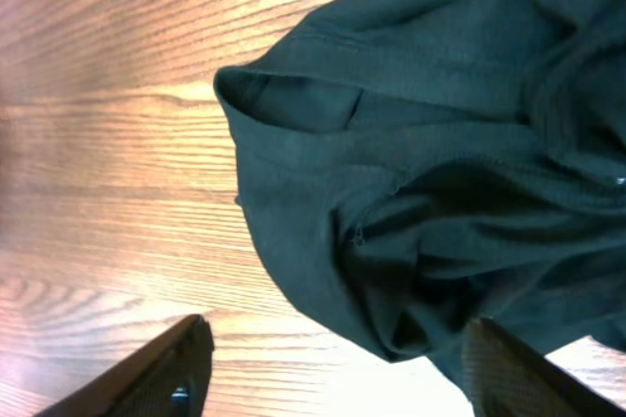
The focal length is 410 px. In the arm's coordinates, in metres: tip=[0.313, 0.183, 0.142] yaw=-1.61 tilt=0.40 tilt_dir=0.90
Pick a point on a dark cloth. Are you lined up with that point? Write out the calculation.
Dark cloth: pixel (486, 119)
Going straight down, the gripper lands at: (399, 239)
Gap right in the picture: about 0.030 m
Gap up in the picture: about 0.048 m
Picture right, in the arm's axes = (cos(yaw), sin(yaw)) = (cos(-1.61), sin(-1.61)) = (-0.039, -0.999)
Picture up, in the arm's axes = (-sin(yaw), cos(yaw)) = (0.999, -0.039)
Move = gap right * picture right + gap up * picture up = 0.030 * (-0.039, -0.999) + 0.048 * (0.999, -0.039) = (0.047, -0.032) m
Target = tip + move = (0.313, 0.183) + (0.047, -0.032) = (0.360, 0.151) m
Length of the move = sqrt(0.047^2 + (-0.032)^2) = 0.057 m
Lined up (within 0.02 m)? 0.057 >= 0.02, so no
